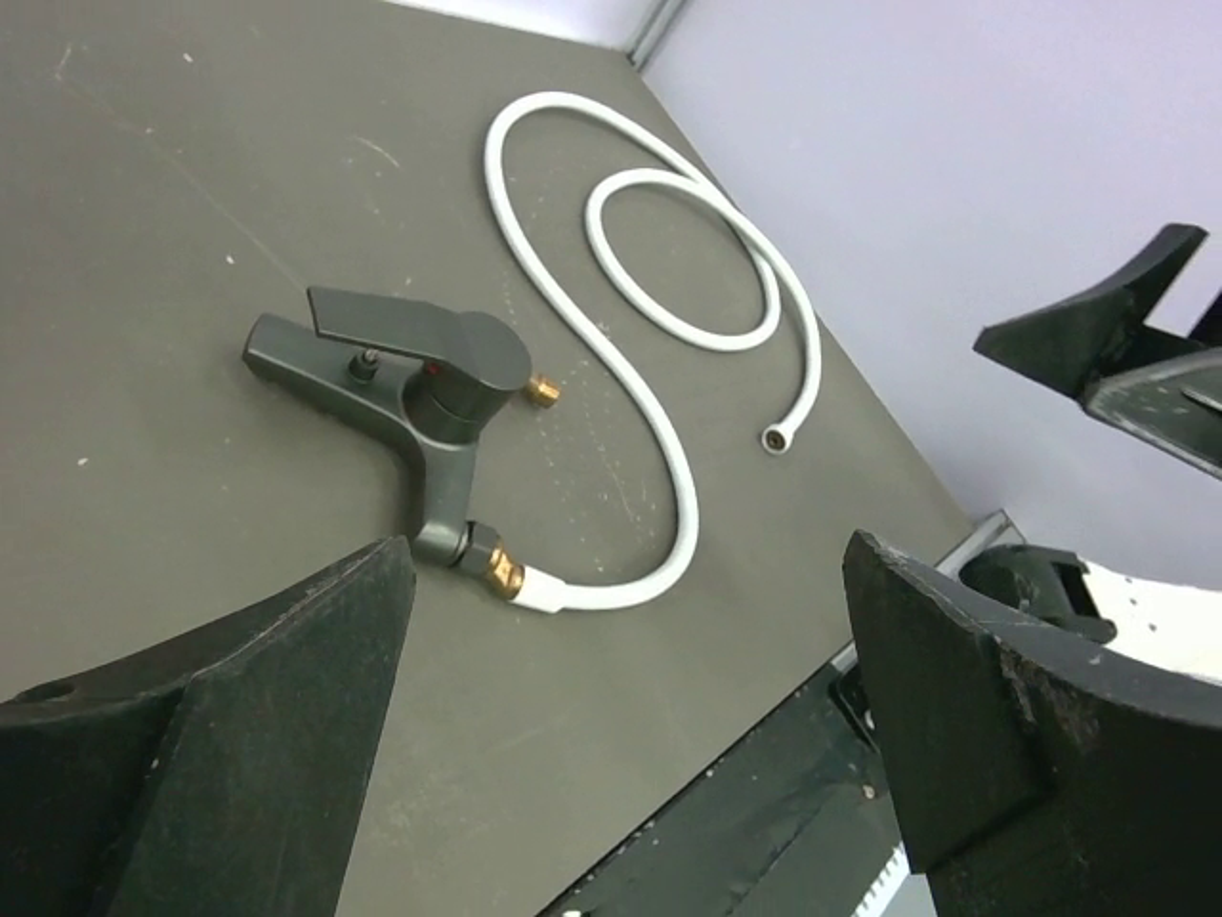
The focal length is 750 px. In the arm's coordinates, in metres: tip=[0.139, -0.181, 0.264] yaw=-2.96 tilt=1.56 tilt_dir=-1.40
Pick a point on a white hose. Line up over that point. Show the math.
White hose: pixel (545, 593)
Where the gripper would land: (316, 820)
Gap right in the picture ≈ 0.091 m
Gap up in the picture ≈ 0.129 m
Picture right, in the arm's axes = (cos(yaw), sin(yaw)) = (cos(-2.96), sin(-2.96)) = (-0.984, -0.181)
Picture up, in the arm's axes = (-sin(yaw), cos(yaw)) = (0.181, -0.984)
Move = gap right × picture right + gap up × picture up = 0.091 × (-0.984, -0.181) + 0.129 × (0.181, -0.984) = (-0.066, -0.143) m
New position = tip + move = (0.139, -0.181) + (-0.066, -0.143) = (0.073, -0.324) m
Distance to move = √((-0.066)² + (-0.143)²) = 0.157 m
Lined up to begin with (within 0.02 m)? 0.157 ≥ 0.02, so no
